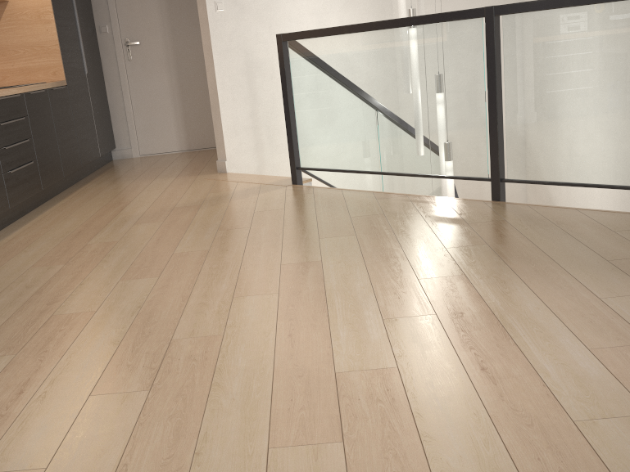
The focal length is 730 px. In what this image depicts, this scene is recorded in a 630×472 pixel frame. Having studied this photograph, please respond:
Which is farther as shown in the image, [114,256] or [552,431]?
[114,256]

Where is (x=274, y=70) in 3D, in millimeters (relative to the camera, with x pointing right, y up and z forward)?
(-340, 1366, 5993)

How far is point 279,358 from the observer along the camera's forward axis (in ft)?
7.30

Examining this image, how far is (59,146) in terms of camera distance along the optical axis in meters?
5.59

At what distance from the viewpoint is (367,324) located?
2.43 m

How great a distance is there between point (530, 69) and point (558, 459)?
2.49 meters

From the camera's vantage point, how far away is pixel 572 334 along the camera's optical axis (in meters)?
2.20

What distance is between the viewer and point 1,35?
228 inches

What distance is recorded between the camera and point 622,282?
258 cm

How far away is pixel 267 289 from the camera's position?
2877 millimetres

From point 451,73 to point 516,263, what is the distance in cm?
145

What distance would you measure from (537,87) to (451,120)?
529mm

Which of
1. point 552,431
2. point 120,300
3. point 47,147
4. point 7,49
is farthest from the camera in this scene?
point 7,49

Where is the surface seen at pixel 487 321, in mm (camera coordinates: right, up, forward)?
(552, -276, 2352)

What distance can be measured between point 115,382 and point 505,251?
5.55ft

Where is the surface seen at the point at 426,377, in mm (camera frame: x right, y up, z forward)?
(306, -390, 2014)

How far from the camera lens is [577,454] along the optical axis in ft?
5.25

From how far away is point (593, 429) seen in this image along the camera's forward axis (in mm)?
1691

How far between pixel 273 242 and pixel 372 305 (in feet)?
3.51

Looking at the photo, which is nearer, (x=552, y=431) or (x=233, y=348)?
(x=552, y=431)

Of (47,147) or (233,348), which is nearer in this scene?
(233,348)

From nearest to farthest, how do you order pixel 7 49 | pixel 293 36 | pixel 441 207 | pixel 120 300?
pixel 120 300
pixel 441 207
pixel 293 36
pixel 7 49

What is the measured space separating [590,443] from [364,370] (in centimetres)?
66
